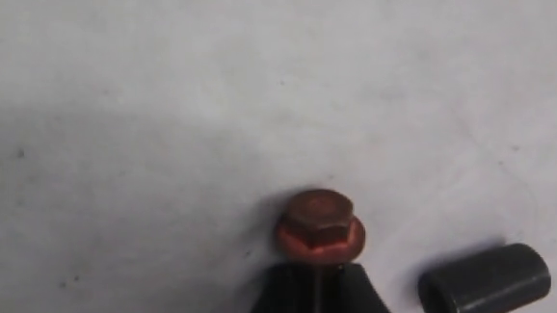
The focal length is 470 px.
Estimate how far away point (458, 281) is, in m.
0.141
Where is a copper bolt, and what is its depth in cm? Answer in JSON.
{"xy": [318, 225], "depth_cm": 10.1}
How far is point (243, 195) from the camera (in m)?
0.112
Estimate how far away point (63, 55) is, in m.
0.084
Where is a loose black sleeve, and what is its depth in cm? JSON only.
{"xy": [486, 287], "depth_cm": 14.0}
